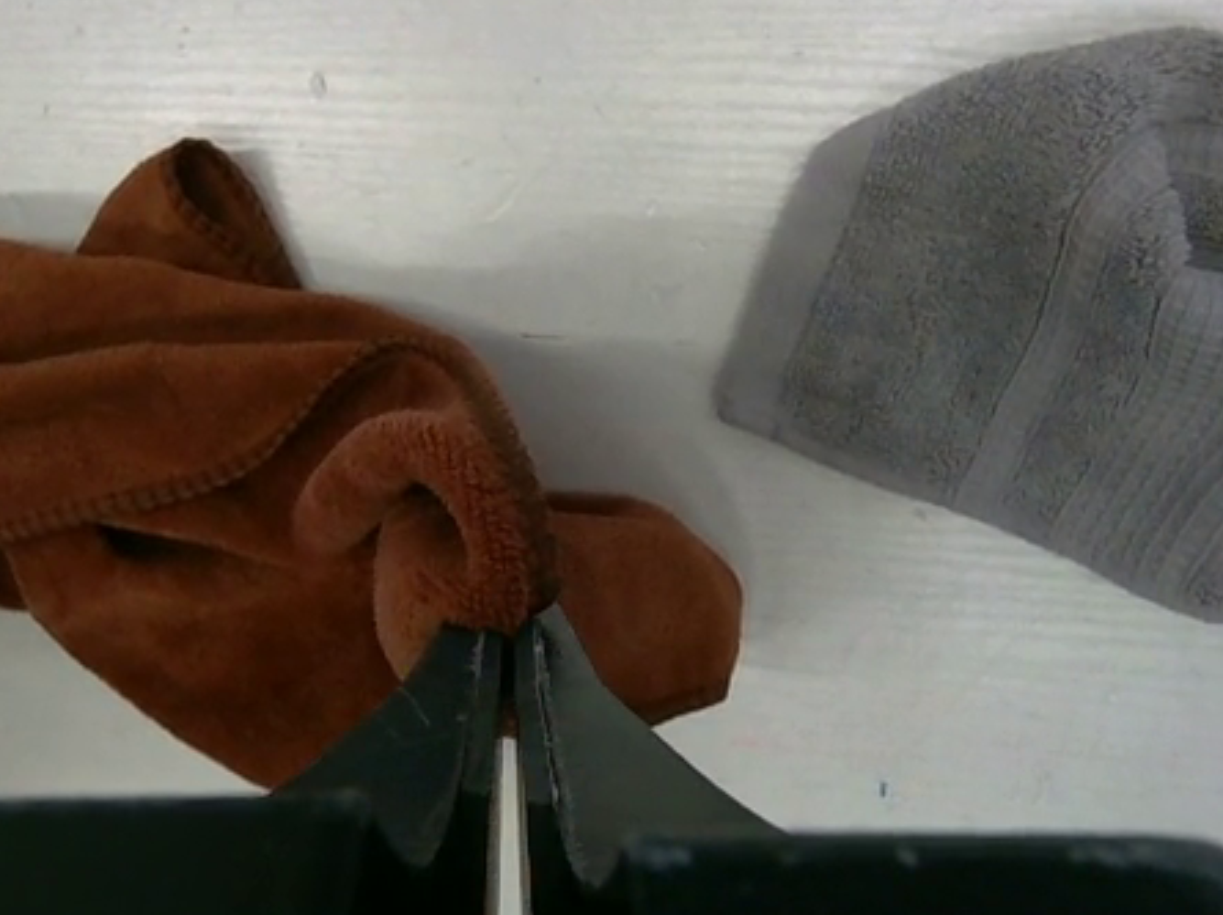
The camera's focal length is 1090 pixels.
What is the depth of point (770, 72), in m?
0.239
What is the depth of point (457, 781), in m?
0.081
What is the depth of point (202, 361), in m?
0.254
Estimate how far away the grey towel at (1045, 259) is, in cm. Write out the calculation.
Real size ≈ 10.3 cm
Opposite edges: (1045, 53), (1045, 548)
Apparent size = 548 - 53 = 495 px
Depth = focal length * real size / apparent size = 1090 * 10.3 / 495 = 22.7 cm
